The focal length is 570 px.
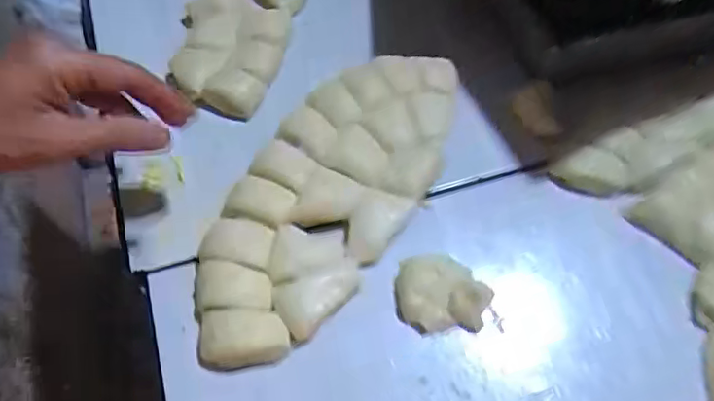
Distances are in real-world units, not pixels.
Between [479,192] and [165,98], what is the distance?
0.753 ft

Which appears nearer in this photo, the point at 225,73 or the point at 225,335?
the point at 225,335

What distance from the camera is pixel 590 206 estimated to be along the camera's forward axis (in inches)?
16.67

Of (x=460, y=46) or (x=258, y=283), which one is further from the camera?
(x=460, y=46)

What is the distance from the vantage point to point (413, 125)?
43.1cm

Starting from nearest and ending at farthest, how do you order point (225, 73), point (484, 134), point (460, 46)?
point (225, 73), point (460, 46), point (484, 134)

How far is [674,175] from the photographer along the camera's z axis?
1.405ft

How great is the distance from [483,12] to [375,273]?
0.245 m

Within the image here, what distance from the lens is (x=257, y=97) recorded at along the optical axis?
45.6 cm

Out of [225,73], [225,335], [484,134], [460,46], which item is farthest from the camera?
[484,134]

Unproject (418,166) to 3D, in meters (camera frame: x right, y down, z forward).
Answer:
(0.045, -0.025, 0.419)

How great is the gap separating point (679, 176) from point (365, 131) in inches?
9.34

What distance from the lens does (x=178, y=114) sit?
36.5cm

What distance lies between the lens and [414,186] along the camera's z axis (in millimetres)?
418

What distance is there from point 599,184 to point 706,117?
107 mm

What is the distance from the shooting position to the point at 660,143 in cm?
43.9

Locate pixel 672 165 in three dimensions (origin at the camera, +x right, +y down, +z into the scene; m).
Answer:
(0.238, -0.026, 0.431)

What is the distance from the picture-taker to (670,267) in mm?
401

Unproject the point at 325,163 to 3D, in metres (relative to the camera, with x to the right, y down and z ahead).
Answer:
(-0.023, -0.028, 0.420)

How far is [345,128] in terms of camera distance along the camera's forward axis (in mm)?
434

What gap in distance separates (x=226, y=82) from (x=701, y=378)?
0.388 meters

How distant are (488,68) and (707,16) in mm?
176

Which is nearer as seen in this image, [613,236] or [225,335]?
[225,335]
